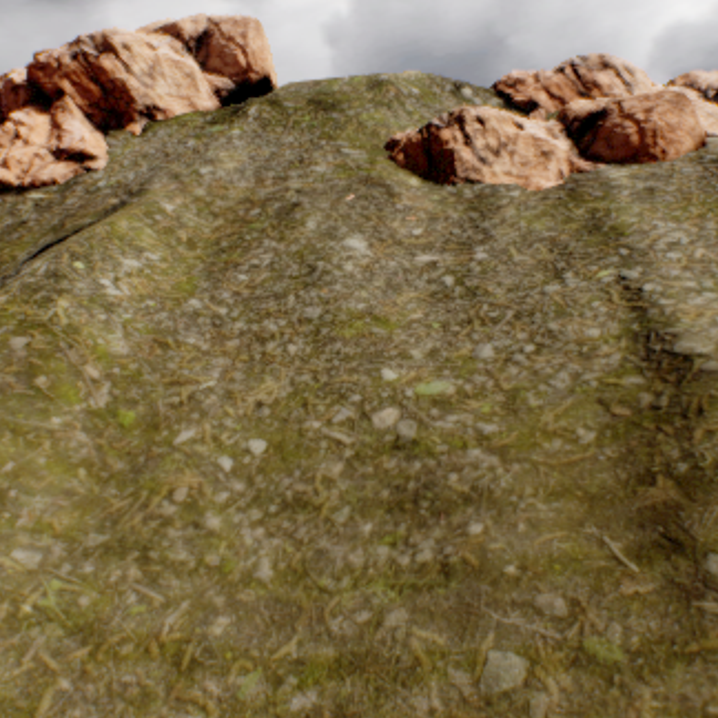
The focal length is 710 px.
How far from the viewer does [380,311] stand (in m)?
39.0

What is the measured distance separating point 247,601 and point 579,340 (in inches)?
721

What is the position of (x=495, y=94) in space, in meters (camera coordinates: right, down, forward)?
(15.24, -29.76, 75.57)

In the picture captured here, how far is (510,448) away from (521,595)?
6.96 m

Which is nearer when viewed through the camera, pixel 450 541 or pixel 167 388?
pixel 450 541

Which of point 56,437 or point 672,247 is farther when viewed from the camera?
point 672,247

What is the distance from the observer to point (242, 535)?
88.6ft

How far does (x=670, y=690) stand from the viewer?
17.7m

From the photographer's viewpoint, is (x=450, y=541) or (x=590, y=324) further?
(x=590, y=324)

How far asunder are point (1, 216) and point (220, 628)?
51.9 metres

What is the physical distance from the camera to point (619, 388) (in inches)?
1130

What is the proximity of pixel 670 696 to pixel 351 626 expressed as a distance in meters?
8.99

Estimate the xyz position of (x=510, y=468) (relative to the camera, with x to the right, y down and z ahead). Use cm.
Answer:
(559, 383, 2657)

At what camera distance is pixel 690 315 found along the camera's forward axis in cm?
3108

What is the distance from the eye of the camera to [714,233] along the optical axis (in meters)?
38.4

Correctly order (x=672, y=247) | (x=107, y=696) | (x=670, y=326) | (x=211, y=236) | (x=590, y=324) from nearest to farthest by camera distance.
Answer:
(x=107, y=696), (x=670, y=326), (x=590, y=324), (x=672, y=247), (x=211, y=236)

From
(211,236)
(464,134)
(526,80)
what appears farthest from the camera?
(526,80)

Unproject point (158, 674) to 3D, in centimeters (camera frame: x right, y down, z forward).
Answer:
(-585, 905, 2230)

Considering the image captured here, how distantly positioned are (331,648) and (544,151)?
43.1 metres

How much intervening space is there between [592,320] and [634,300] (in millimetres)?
2409

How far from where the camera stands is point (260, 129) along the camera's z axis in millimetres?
68927

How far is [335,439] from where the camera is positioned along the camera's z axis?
3071 centimetres

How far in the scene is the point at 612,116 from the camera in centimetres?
5419
